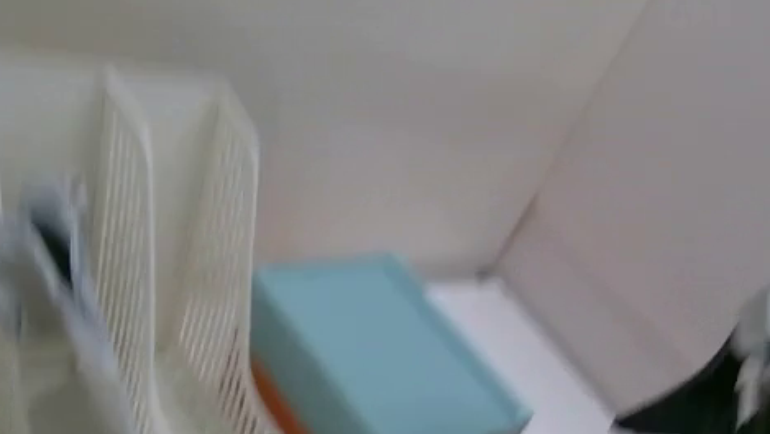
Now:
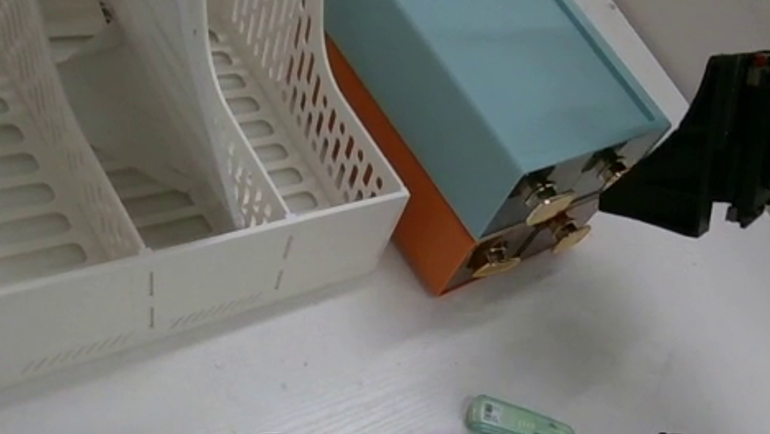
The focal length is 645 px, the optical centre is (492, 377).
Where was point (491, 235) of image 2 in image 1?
out of view
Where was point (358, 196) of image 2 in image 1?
out of view
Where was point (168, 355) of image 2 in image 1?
out of view
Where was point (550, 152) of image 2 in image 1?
out of view
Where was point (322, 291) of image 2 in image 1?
out of view
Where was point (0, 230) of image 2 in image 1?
out of view
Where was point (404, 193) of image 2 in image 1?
out of view
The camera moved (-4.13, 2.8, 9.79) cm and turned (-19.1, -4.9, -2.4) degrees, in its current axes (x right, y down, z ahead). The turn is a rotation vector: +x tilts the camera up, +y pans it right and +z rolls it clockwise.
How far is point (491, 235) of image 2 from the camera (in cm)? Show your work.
In image 1: out of view, so can't triangulate
Depth by eye ≈ 43.9 cm
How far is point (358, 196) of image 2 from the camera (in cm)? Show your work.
In image 1: out of view, so can't triangulate
Depth by eye ≈ 44.9 cm
